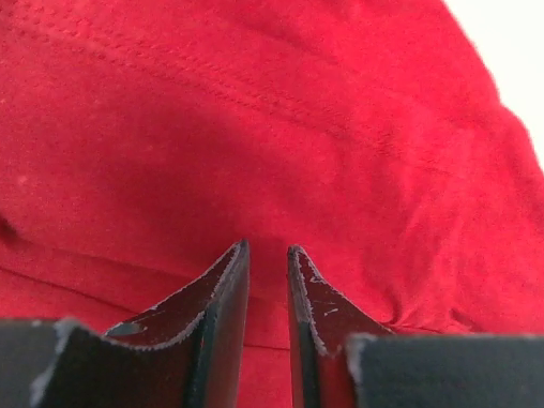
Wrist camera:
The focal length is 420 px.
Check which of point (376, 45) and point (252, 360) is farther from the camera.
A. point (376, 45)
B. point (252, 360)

B

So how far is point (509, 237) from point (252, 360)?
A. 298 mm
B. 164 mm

B

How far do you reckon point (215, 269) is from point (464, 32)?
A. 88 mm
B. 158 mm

B

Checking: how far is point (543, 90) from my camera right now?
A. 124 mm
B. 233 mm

B

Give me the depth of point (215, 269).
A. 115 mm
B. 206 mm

A

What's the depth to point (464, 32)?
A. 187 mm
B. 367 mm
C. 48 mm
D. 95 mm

A

